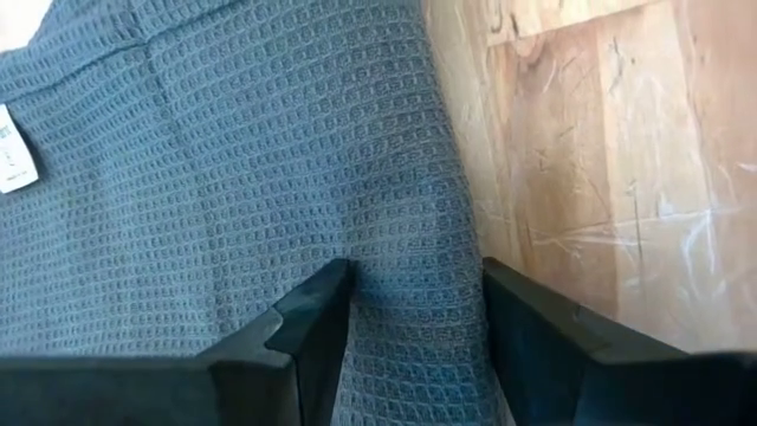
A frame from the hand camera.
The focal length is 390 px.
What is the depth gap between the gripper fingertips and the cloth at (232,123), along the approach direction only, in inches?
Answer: About 1.0in.
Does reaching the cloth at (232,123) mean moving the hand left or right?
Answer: Left.
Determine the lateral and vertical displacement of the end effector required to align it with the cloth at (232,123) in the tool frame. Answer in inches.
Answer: Left by 2.2in and up by 1.6in.
